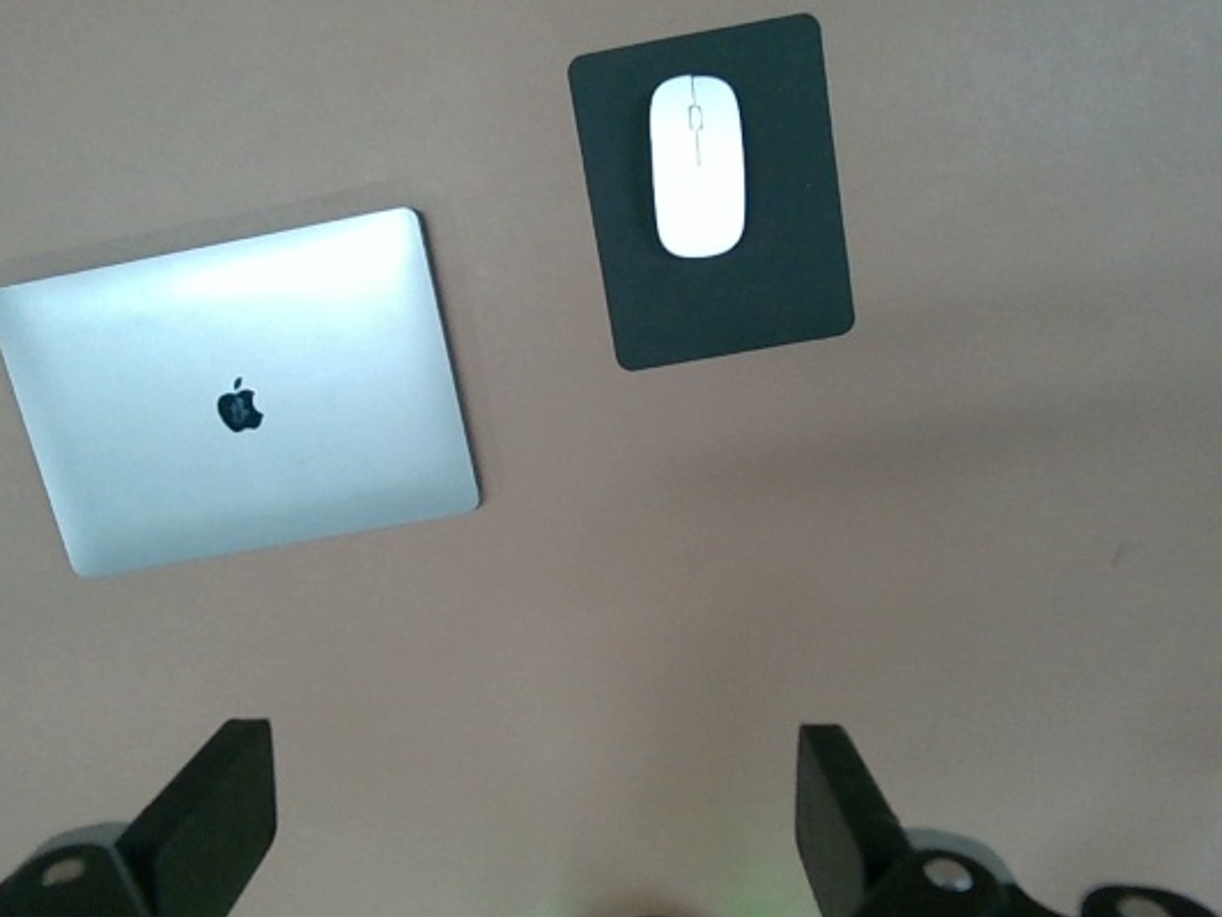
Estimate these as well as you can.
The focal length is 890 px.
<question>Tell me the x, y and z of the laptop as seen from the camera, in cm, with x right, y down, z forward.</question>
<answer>[-23.8, -2.7, 61.9]</answer>
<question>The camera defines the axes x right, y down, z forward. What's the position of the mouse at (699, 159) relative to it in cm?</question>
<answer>[6.8, -17.1, 55.8]</answer>
